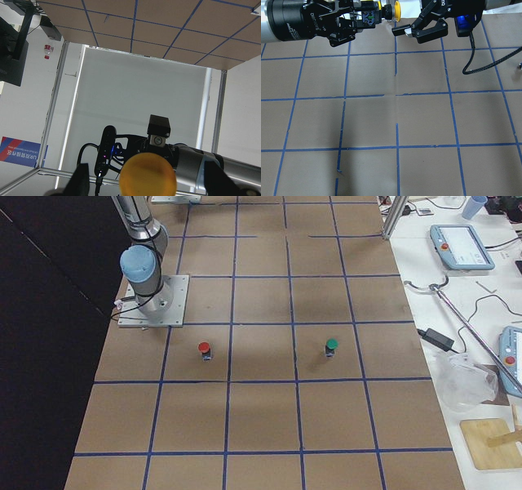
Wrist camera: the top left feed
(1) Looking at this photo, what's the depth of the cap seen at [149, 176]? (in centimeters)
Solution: Around 13.6 cm
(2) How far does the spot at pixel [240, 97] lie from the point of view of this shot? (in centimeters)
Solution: Around 238.4 cm
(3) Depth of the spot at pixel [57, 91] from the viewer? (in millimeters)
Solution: Around 1290 mm
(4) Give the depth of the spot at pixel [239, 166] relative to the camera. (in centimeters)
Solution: Around 51.6 cm
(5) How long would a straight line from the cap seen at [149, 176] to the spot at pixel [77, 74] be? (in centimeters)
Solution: Around 237.5 cm
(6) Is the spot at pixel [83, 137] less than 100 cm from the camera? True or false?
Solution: False
